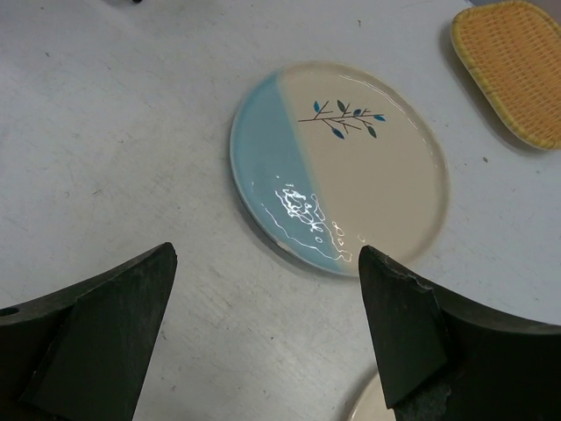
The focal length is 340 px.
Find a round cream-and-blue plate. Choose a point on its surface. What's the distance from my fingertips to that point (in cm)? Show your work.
Where the fingertips would meet: at (266, 254), depth ≈ 14.9 cm
Round cream-and-blue plate: at (339, 170), depth ≈ 30.1 cm
Ahead = object depth - fingertip depth = 30.1 - 14.9 = 15.2 cm
Right of the fingertips ≈ 5.8 cm
Down from the fingertips ≈ -5.6 cm
Total distance = sqrt(ahead^2 + right^2 + down^2) = sqrt(15.2^2 + 5.8^2 + (-5.6)^2) = 17.2 cm
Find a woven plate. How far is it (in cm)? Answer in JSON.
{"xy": [507, 43], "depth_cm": 43.1}
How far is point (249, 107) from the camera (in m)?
0.294
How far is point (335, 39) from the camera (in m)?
0.365
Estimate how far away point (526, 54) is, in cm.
43.7
